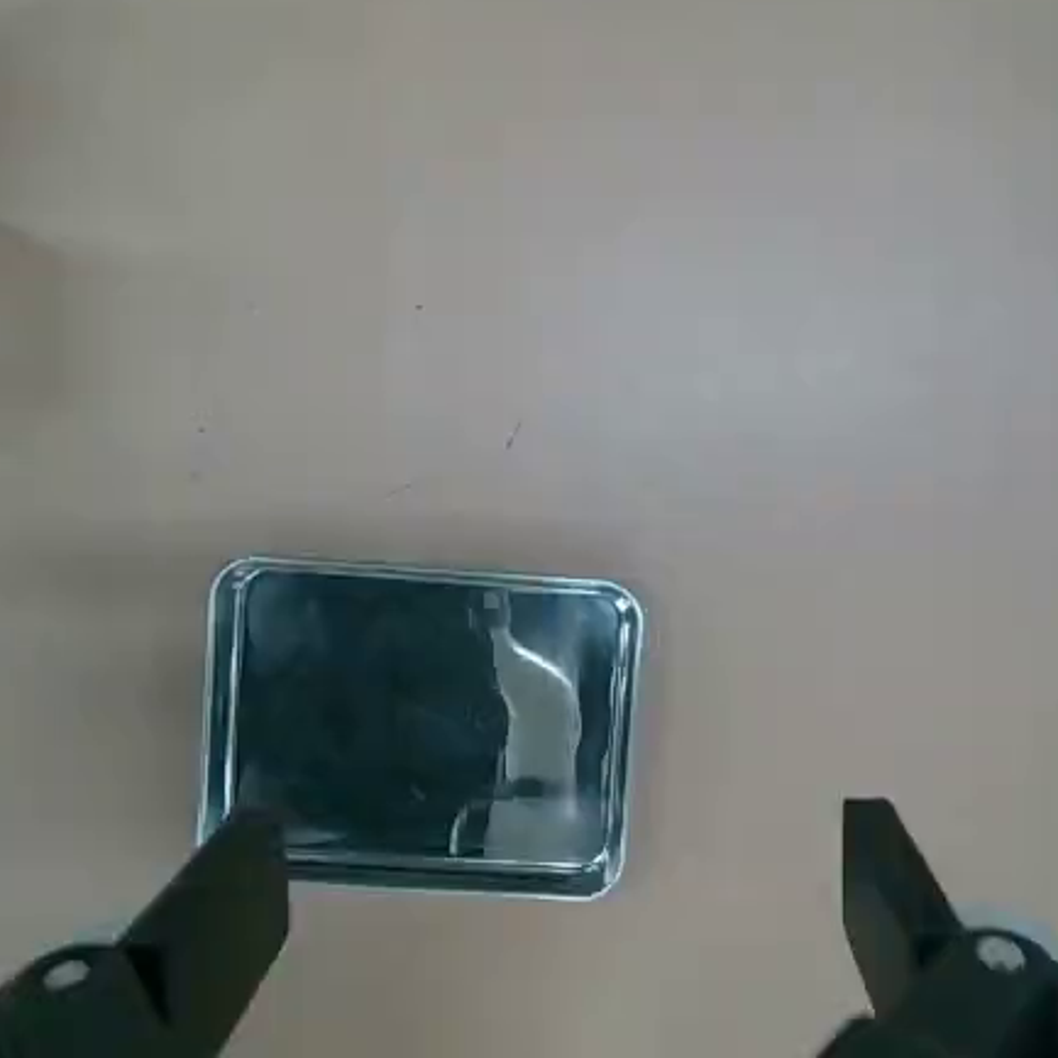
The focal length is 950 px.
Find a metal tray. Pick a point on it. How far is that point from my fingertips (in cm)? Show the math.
Where the fingertips would meet: at (571, 807), depth ~ 15.6 cm
Metal tray: at (428, 722), depth ~ 59.1 cm
Ahead = object depth - fingertip depth = 59.1 - 15.6 = 43.5 cm
Right of the fingertips ~ -11.3 cm
Down from the fingertips ~ 9.9 cm
Distance = sqrt(ahead**2 + right**2 + down**2) = sqrt(43.5**2 + (-11.3)**2 + 9.9**2) = 46.0 cm
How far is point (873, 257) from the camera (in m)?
0.596
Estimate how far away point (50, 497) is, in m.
0.581
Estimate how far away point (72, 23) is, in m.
0.569
